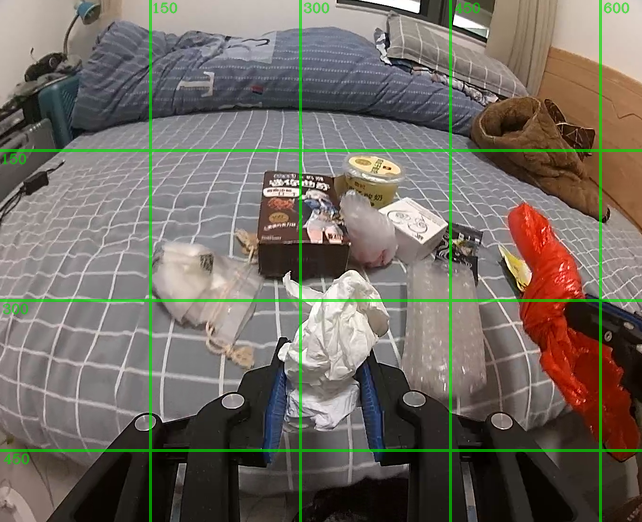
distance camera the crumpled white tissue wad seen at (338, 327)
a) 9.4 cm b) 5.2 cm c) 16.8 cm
a) 9.4 cm
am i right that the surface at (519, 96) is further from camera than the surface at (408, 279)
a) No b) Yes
b) Yes
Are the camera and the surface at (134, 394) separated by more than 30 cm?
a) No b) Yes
a) No
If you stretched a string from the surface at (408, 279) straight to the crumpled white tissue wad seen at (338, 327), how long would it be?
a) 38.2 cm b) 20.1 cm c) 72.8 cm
b) 20.1 cm
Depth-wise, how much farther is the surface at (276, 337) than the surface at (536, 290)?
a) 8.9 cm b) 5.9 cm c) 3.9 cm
a) 8.9 cm
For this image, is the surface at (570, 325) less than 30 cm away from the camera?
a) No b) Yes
b) Yes
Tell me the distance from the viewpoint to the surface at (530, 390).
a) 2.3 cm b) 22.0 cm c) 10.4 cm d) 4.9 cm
b) 22.0 cm
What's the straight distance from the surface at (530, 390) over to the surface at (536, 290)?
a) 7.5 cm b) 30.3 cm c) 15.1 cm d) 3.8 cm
c) 15.1 cm
